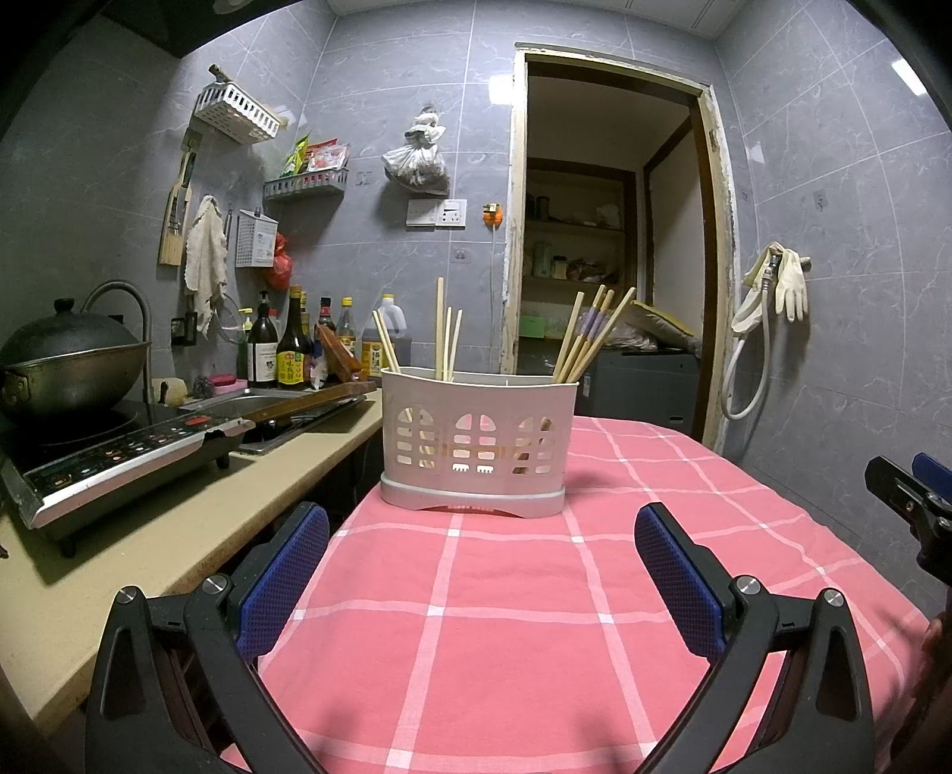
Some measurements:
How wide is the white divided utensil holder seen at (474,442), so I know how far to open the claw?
17cm.
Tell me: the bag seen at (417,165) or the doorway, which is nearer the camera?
The bag.
